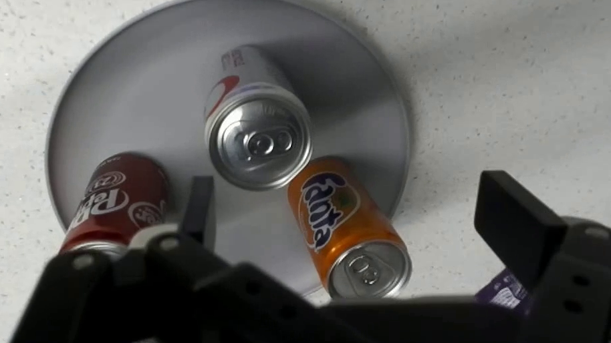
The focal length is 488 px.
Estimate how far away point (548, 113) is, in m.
0.387
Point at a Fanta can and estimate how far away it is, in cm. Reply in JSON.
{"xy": [341, 216], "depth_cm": 30.5}
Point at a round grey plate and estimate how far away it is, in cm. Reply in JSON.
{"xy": [136, 97], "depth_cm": 33.7}
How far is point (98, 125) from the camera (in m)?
0.340
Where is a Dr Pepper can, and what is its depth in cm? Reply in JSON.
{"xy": [116, 196], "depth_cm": 29.8}
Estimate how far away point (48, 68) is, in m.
0.325
